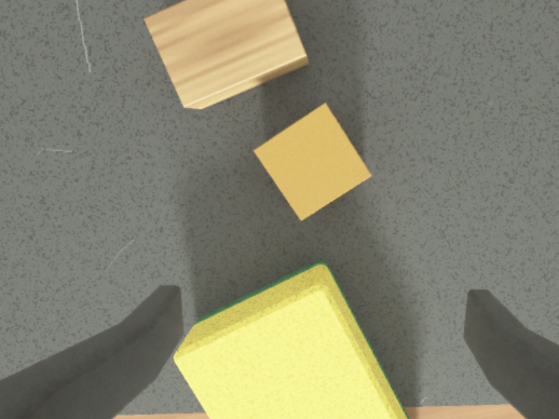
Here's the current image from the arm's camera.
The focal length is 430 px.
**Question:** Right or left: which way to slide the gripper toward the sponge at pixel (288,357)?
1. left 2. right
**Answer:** 1

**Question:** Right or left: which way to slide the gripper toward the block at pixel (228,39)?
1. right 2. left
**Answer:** 2

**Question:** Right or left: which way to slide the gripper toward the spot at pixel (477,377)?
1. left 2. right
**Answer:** 2

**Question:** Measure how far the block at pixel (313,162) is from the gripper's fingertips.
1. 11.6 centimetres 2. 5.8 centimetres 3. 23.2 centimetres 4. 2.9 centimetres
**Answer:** 2

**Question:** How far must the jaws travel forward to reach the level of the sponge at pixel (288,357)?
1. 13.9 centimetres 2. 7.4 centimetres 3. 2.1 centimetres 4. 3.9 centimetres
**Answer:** 4

